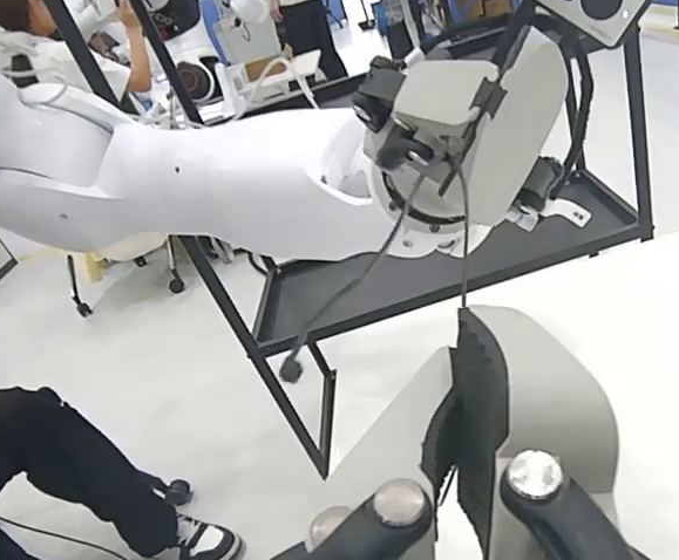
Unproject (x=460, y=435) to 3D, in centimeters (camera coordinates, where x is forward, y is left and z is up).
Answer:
(10.3, -2.1, -2.8)

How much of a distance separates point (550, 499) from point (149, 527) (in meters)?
1.112

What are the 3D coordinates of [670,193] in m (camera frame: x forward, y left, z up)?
(1.449, -0.900, 0.249)

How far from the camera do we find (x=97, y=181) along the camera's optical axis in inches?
17.84

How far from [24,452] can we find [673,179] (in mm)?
1601

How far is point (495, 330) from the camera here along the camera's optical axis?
9.8 cm

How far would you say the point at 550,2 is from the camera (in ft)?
0.788

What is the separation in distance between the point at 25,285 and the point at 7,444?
2.024m

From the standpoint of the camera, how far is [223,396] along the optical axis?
1.568m

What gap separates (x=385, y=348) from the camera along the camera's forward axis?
536mm

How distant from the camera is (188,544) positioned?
109.7 cm

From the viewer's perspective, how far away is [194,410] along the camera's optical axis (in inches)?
61.51

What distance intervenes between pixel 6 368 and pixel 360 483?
2.334 metres

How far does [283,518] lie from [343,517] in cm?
119.8

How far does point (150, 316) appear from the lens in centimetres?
208.9

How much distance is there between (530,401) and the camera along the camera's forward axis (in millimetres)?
85

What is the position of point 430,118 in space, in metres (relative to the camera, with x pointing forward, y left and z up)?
(0.184, -0.028, 0.052)
